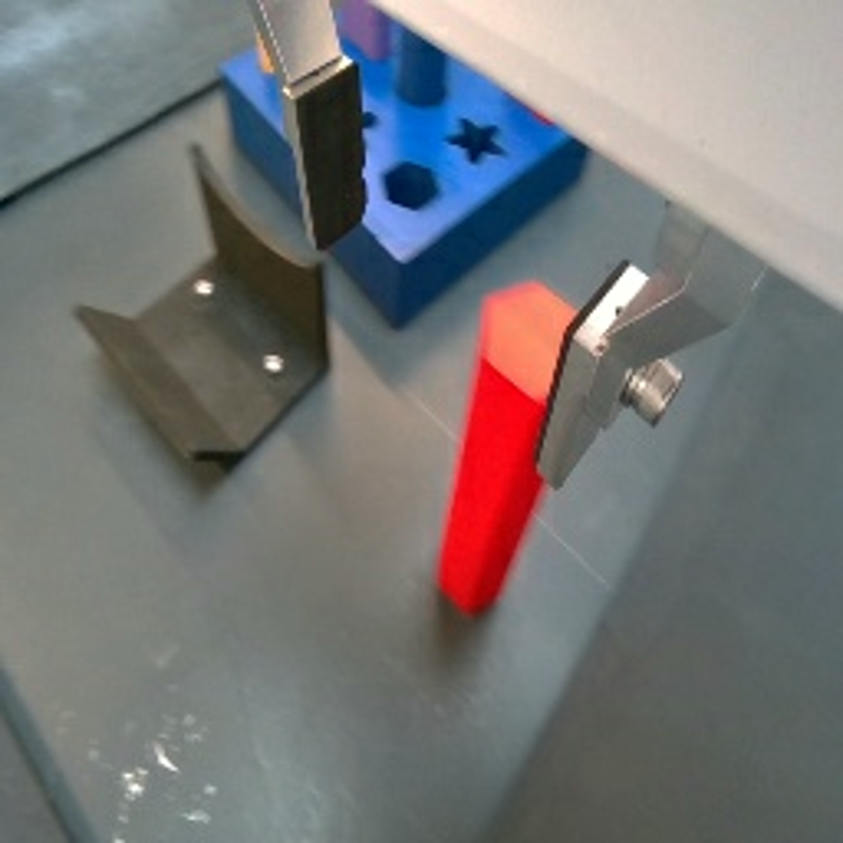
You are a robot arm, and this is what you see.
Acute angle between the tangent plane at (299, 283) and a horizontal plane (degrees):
89
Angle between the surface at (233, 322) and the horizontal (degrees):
0
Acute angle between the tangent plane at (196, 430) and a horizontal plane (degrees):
50
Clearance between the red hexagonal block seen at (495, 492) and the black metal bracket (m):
0.120
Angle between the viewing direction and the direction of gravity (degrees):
35
